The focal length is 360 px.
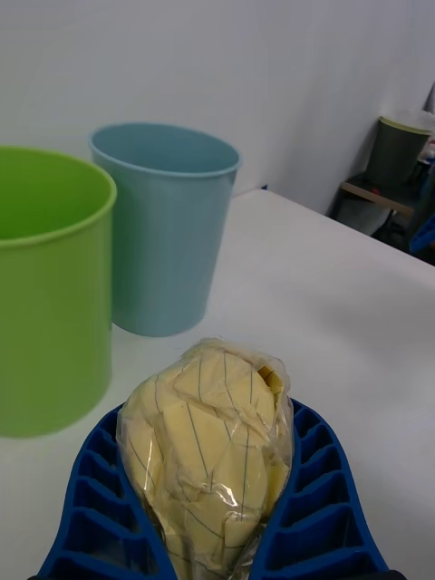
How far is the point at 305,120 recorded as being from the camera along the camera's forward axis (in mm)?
920

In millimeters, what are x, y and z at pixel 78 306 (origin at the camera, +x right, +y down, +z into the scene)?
(-108, 12, 277)

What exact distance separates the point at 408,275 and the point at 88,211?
609 millimetres

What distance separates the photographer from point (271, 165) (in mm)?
898

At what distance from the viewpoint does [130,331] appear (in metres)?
0.47

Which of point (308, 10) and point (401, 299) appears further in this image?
point (308, 10)

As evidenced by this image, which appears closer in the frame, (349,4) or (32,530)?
(32,530)

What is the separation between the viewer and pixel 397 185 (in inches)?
58.20

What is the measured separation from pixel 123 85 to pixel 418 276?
61.3 cm

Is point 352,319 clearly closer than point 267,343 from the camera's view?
No

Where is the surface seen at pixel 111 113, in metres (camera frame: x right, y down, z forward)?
(-0.146, -0.249, 0.495)

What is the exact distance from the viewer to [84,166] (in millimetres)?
317

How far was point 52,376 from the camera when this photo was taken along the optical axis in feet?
0.99

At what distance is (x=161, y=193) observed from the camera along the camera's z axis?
1.104ft

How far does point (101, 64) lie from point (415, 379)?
0.58 meters

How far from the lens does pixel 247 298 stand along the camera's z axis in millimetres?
558

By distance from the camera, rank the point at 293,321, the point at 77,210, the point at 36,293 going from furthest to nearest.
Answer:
the point at 293,321 → the point at 77,210 → the point at 36,293

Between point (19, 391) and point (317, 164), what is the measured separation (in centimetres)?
106.3

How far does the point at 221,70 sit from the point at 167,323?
1.498 feet

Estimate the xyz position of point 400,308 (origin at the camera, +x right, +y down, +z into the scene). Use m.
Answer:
(0.309, 0.028, 0.596)

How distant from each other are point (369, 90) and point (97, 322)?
1.22 meters

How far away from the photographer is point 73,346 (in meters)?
0.30

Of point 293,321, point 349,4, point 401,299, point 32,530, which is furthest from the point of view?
point 349,4
